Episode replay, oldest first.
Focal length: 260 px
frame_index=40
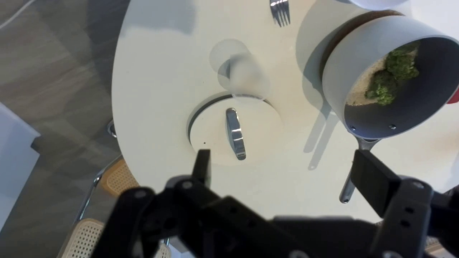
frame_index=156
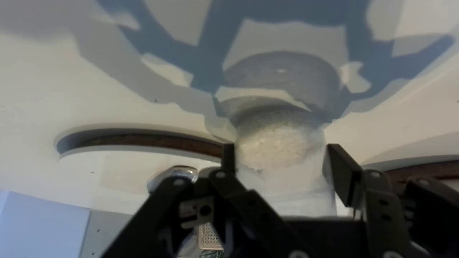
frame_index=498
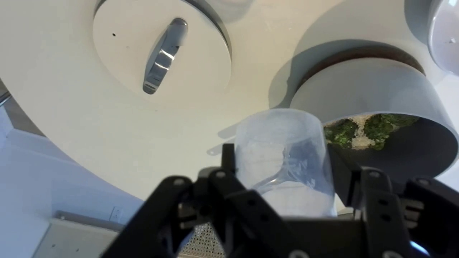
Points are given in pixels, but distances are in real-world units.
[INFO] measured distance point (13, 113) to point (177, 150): 2036 millimetres
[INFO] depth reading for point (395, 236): 77 millimetres
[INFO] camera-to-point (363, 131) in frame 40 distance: 527 millimetres
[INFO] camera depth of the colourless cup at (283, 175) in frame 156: 155 millimetres
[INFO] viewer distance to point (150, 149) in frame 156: 187 millimetres
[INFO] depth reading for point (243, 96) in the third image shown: 446 millimetres
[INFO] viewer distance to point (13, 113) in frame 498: 1973 millimetres
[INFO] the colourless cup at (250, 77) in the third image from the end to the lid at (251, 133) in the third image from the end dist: 134 millimetres
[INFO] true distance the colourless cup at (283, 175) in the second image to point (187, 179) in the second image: 63 millimetres
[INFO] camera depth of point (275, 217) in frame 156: 88 millimetres
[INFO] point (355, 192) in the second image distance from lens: 126 millimetres
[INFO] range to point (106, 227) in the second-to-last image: 2005 millimetres
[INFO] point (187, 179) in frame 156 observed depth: 119 millimetres
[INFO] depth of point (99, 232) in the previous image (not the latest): 1983 millimetres
